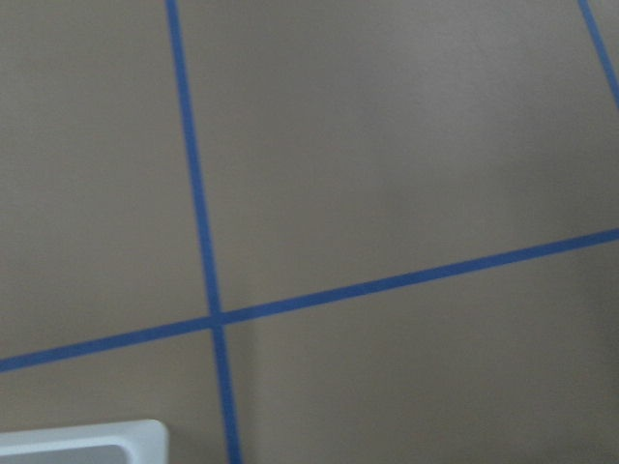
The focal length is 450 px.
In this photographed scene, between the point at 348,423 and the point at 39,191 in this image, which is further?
the point at 39,191

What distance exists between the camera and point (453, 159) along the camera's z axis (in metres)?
0.399

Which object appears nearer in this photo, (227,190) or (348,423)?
(348,423)

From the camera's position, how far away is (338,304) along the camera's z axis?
0.363 meters

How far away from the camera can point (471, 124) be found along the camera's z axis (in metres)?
0.408

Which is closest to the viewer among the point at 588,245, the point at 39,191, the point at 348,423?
the point at 348,423

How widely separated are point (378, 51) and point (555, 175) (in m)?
0.196

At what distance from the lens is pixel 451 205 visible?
389mm

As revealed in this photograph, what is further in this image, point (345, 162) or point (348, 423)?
point (345, 162)

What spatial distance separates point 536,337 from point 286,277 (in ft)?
0.690

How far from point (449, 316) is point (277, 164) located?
0.628 feet

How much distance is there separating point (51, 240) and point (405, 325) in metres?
0.292

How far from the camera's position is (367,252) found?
1.229ft

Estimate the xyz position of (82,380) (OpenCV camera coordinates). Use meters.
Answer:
(-0.171, 0.109, 0.337)

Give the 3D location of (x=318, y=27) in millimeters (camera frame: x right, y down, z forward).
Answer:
(8, -193, 419)

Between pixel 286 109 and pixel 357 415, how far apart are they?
261mm

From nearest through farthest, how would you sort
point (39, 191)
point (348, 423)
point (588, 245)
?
point (348, 423) < point (39, 191) < point (588, 245)

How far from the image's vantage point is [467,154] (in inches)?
15.79

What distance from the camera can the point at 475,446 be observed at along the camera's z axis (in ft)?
1.135

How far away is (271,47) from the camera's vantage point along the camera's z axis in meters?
0.411

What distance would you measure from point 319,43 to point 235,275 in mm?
228

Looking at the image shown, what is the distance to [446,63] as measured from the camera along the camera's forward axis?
0.420 metres

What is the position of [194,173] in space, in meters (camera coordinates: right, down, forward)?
(-0.097, -0.052, 0.380)
